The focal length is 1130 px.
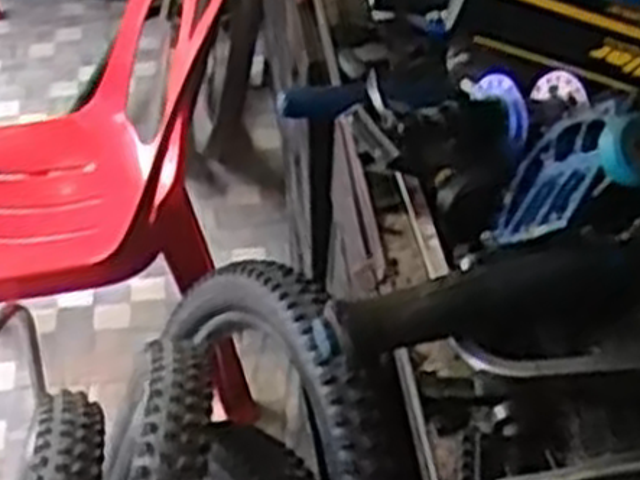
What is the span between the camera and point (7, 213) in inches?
67.32

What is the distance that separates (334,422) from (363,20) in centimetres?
38.8

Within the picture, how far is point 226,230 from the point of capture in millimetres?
2150

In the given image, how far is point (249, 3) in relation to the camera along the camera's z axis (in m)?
2.22

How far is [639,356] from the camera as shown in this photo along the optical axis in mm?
672

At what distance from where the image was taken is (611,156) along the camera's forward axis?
2.194 feet

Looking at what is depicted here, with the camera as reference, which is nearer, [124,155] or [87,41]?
[124,155]

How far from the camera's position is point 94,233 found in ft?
5.52

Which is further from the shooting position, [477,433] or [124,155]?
[124,155]

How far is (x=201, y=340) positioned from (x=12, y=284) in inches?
14.18

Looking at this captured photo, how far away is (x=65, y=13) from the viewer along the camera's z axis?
2.86 metres

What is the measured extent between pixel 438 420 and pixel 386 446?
0.807 ft

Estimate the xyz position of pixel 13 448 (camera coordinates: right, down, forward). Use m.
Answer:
(-0.494, 0.338, 1.803)

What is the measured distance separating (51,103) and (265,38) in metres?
0.52

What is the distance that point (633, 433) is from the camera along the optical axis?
2.253 feet

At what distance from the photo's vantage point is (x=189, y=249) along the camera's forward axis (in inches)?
78.16

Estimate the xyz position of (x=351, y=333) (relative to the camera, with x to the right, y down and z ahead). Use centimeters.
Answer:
(1.8, 5.2, 64.6)

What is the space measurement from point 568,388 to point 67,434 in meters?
0.47

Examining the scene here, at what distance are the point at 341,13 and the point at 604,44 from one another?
433 millimetres

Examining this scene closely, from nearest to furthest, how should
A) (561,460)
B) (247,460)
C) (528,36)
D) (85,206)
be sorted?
(561,460)
(528,36)
(247,460)
(85,206)

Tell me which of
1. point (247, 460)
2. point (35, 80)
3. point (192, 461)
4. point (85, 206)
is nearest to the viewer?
point (192, 461)

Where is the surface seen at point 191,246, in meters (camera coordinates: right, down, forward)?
(-0.224, 0.012, 1.971)

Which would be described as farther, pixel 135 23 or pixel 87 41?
pixel 87 41
